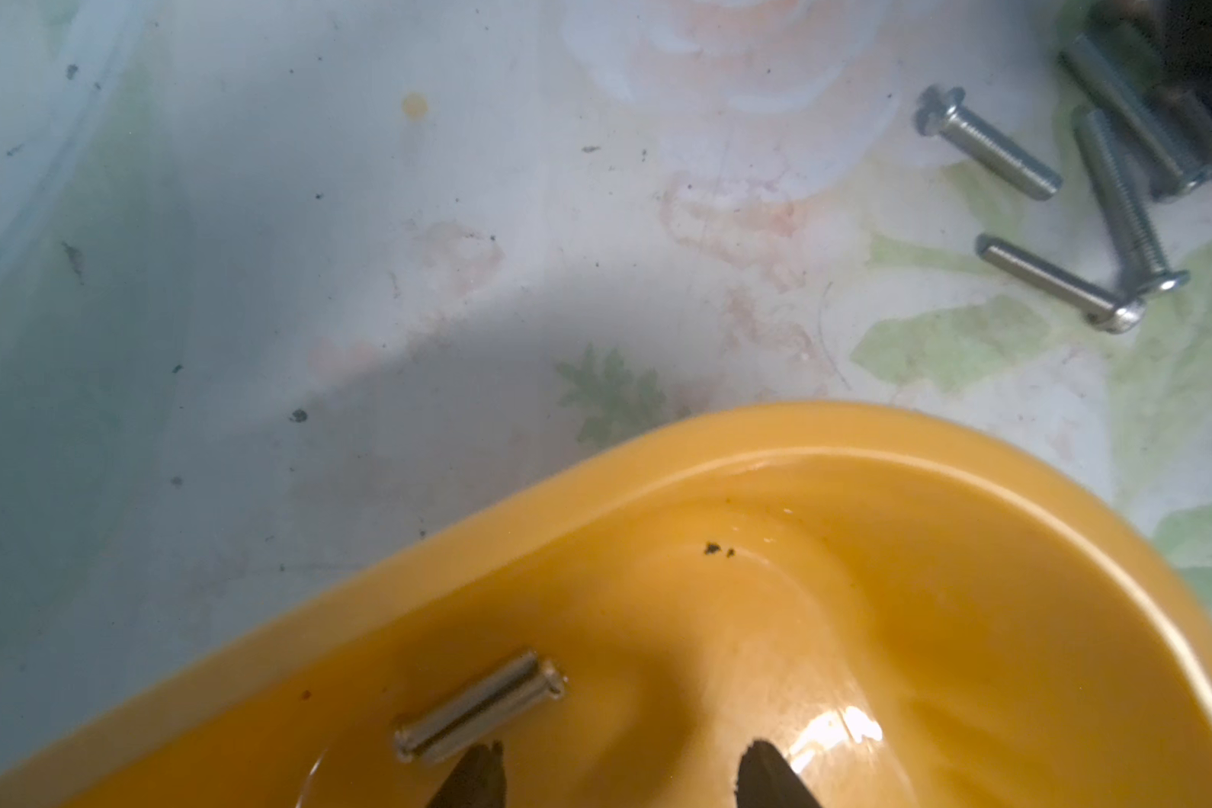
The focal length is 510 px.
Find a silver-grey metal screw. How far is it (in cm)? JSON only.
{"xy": [943, 117], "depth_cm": 11.9}
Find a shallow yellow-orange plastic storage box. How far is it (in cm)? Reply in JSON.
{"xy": [831, 581], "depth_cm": 10.9}
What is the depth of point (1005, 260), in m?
0.12
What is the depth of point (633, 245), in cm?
11.7
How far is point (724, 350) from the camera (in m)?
0.12
